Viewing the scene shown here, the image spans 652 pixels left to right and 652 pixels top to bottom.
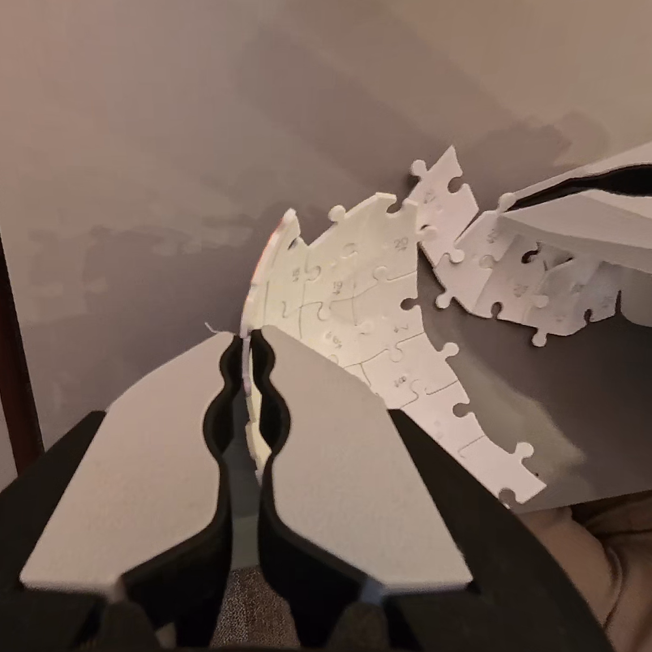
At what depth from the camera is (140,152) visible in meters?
0.156

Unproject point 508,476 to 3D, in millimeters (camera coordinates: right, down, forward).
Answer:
(68, 61, 191)

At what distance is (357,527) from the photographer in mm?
70

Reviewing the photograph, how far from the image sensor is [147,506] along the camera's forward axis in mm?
67

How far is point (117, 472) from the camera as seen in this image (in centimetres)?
7.2

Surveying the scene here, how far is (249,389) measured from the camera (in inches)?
5.14

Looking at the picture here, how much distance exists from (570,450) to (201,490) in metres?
0.215

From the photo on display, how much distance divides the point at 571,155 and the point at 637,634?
0.321 meters

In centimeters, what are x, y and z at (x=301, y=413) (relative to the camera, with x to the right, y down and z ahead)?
(-0.6, 1.9, 9.2)

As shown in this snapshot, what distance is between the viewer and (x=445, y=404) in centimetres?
19.6

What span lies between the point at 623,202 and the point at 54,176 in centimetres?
18.5

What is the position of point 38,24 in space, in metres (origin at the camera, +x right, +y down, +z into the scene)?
(-0.093, -0.094, 0.140)

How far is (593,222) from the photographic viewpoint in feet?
0.563

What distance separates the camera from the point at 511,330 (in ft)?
0.712

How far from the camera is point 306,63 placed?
0.172 meters
